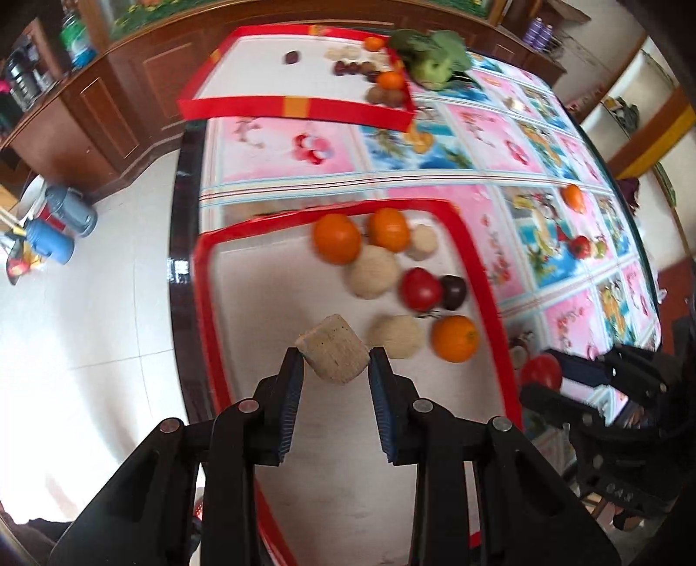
nearest pick (the beige cut chunk at pixel x=334, y=354, the surface at x=516, y=362) = The beige cut chunk at pixel x=334, y=354
the surface at x=488, y=287 compared to the surface at x=287, y=196, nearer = The surface at x=488, y=287
measured depth of the surface at x=287, y=489 = 5.8in
nearer the camera, the surface at x=243, y=271 or the surface at x=146, y=325 = The surface at x=243, y=271
dist the beige cut chunk at pixel x=334, y=354 to the surface at x=146, y=325 = 43.0in
the surface at x=359, y=269 distance from lens = 6.7in
